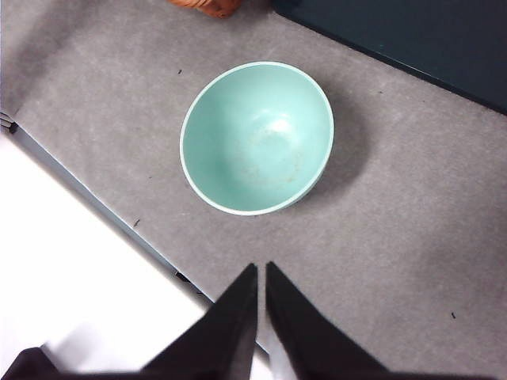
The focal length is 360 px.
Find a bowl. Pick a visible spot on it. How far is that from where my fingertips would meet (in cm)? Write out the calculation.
Where the fingertips would meet: pixel (262, 274), depth ≈ 12.3 cm
Bowl: pixel (256, 142), depth ≈ 32.0 cm
Ahead = object depth − fingertip depth = 32.0 − 12.3 = 19.7 cm
Right of the fingertips ≈ -0.4 cm
Down from the fingertips ≈ -7.2 cm
Total distance = √(ahead² + right² + down²) = √(19.7² + (-0.4)² + (-7.2)²) = 21.0 cm
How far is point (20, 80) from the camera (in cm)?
43.0
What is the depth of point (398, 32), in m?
0.304
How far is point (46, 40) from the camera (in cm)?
43.3
